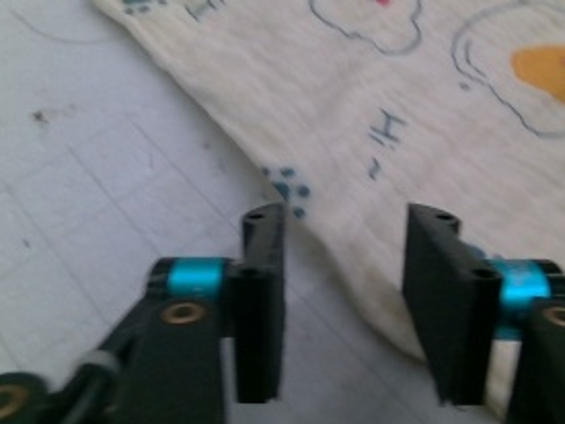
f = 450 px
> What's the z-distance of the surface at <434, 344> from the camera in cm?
8 cm
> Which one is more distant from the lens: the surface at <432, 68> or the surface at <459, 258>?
the surface at <432, 68>
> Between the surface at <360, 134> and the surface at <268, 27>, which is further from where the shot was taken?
the surface at <268, 27>
